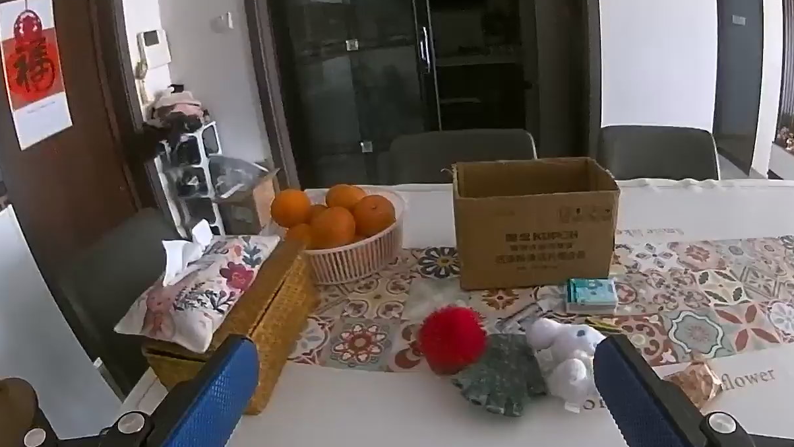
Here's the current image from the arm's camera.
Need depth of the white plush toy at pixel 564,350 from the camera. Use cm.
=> 40.0 cm
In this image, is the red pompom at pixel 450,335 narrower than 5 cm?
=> no
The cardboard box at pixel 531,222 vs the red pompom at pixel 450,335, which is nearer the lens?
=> the red pompom
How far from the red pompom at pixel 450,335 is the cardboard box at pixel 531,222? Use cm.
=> 19.6 cm
